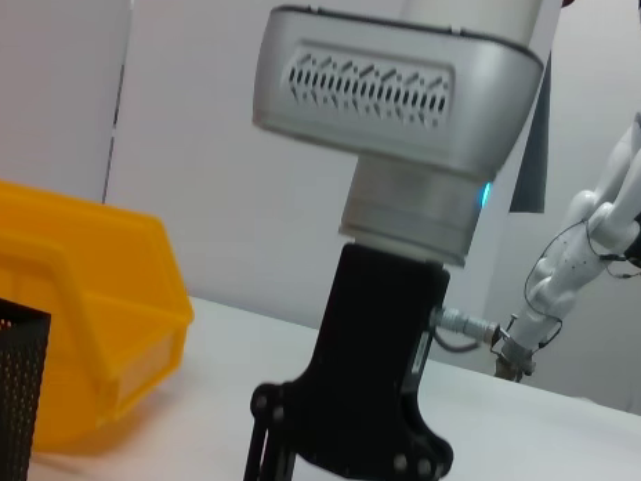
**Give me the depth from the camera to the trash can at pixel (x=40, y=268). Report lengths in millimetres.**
The trash can at pixel (x=40, y=268) sits about 429 millimetres away.

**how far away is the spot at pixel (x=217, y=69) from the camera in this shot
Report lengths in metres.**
It's 0.828 metres away.

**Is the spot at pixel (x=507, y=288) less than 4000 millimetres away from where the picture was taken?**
Yes

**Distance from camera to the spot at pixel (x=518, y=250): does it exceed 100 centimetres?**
Yes

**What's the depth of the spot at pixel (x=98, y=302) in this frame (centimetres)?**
Approximately 56.0 centimetres.

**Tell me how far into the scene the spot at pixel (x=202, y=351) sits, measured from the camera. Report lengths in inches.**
27.1 inches.

